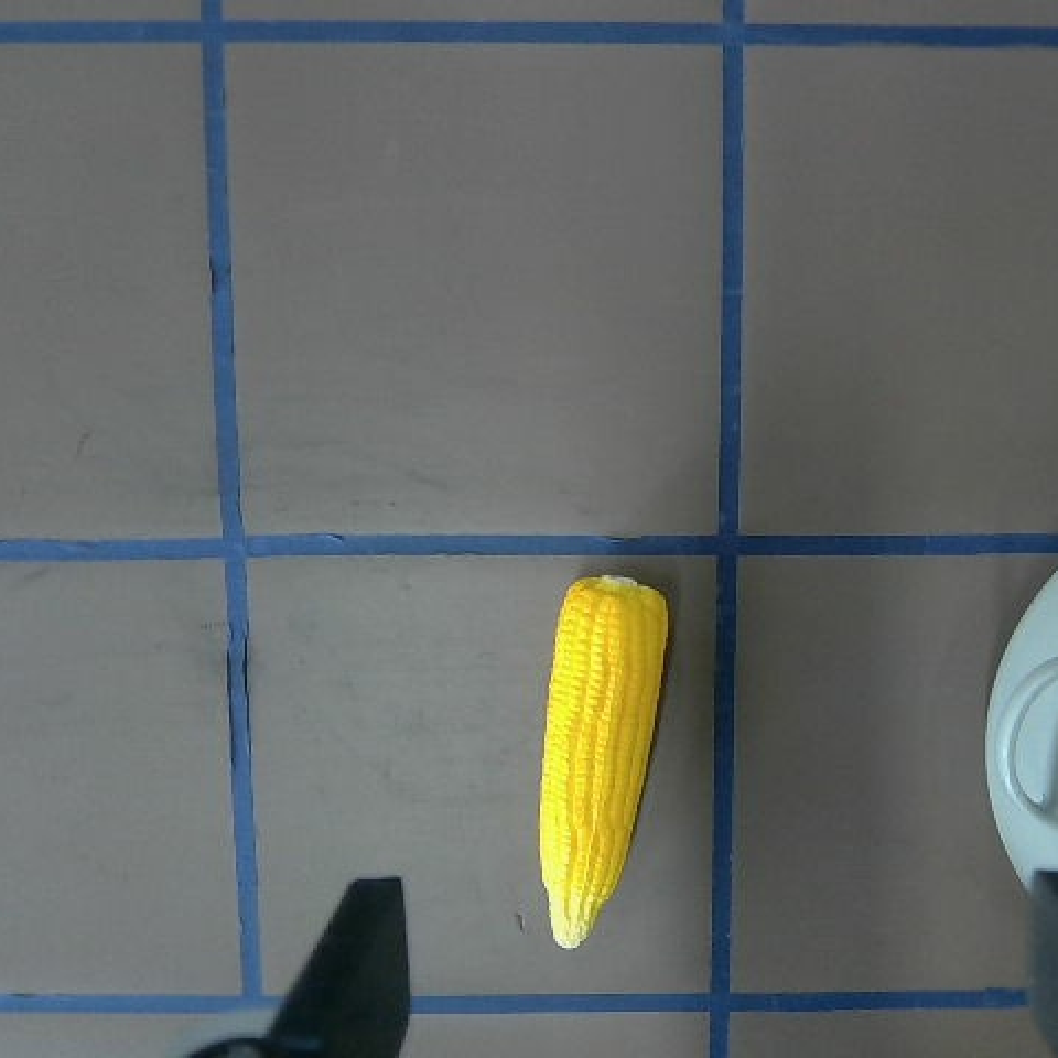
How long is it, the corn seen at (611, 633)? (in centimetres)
Probably 17 cm.
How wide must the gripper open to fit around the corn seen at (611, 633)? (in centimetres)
Just about 5 cm.
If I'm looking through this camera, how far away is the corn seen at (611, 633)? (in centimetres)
Its depth is about 46 cm.
